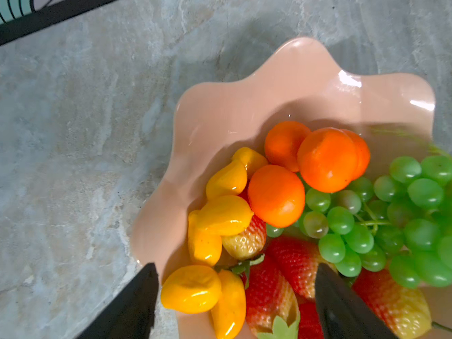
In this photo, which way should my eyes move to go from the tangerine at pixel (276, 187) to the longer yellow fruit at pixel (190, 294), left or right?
left
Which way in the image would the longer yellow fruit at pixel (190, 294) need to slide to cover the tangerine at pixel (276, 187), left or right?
right
